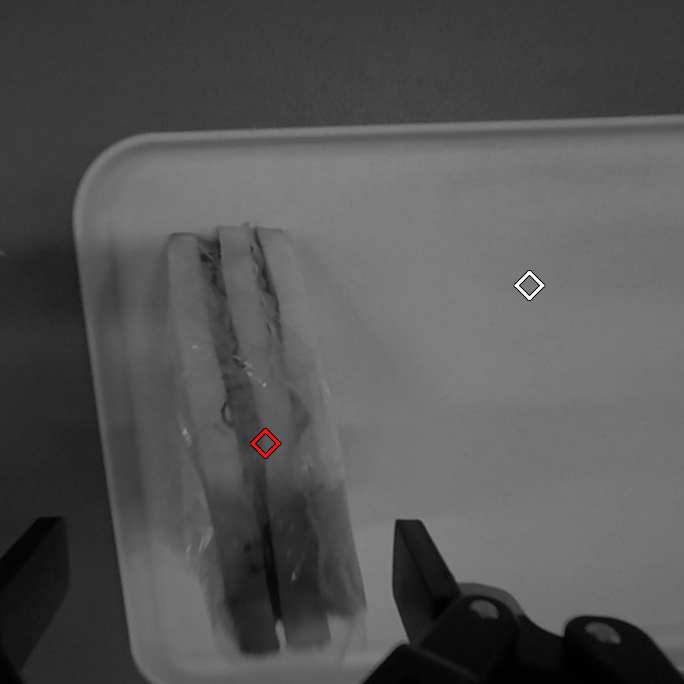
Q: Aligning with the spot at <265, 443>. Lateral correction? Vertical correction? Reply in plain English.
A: Slide 0.4 inches to the right and 0.9 inches up.
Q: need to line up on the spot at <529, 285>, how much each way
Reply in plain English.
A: Slide 4.8 inches to the right and 2.6 inches up.
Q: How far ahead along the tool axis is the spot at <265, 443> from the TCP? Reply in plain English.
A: Roughly 0.3 inches.
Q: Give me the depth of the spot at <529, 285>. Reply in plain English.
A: Roughly 9.4 inches from the viewpoint.
